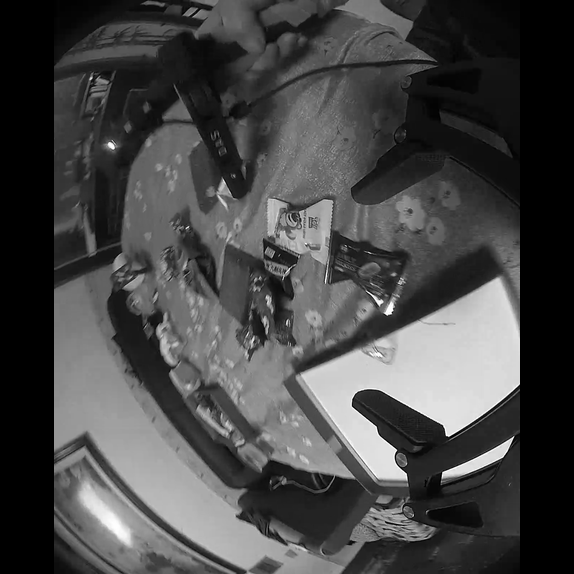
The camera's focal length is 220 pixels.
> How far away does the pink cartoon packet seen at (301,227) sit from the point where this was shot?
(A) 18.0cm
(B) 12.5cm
A
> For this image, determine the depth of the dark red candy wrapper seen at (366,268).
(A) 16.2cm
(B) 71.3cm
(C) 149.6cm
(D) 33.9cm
A
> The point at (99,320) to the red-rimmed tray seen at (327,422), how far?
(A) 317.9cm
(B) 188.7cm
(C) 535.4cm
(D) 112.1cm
B
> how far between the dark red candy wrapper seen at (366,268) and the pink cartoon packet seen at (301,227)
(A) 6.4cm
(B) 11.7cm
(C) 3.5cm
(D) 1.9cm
A
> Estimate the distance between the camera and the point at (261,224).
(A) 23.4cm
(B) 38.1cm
A
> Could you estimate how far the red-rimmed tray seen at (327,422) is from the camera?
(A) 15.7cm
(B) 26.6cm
B
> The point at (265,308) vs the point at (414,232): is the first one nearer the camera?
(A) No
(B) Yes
A
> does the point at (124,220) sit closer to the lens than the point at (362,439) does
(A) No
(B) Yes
A
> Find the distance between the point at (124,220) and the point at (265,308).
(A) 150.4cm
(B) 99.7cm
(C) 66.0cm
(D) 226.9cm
C
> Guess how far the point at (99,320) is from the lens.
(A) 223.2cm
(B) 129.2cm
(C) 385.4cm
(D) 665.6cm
B
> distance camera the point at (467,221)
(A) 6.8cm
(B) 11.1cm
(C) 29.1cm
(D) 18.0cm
B
